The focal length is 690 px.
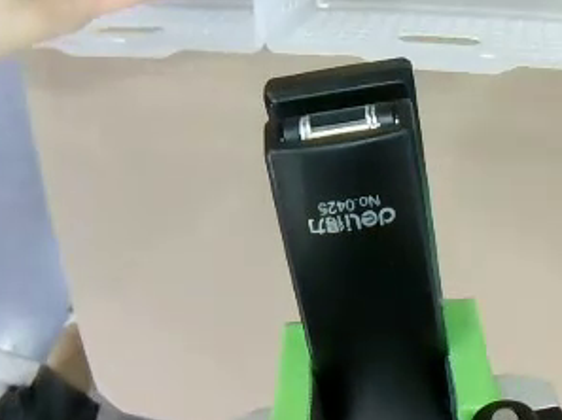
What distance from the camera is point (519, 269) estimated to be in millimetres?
516

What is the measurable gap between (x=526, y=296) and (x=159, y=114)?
1.067 feet

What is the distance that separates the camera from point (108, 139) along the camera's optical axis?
21.35 inches

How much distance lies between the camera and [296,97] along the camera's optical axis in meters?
0.129

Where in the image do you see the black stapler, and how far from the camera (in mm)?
[360, 282], 131 mm

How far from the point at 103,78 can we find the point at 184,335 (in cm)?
23.7

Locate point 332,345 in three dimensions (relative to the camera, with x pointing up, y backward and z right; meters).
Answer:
(-0.027, -0.135, 0.010)

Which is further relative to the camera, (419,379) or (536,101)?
(536,101)

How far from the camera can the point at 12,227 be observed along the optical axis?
167.1cm

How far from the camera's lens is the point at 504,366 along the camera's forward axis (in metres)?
0.558

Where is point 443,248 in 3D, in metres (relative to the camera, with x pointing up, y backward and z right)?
(-0.031, -0.521, 0.125)

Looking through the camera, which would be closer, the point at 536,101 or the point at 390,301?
the point at 390,301

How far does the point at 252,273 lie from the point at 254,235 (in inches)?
1.38

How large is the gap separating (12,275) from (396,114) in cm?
178.8

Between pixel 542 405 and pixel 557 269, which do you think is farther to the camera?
pixel 557 269

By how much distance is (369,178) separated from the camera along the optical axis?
12.4 cm

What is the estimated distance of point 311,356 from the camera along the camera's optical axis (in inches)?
5.41

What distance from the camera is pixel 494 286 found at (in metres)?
0.527
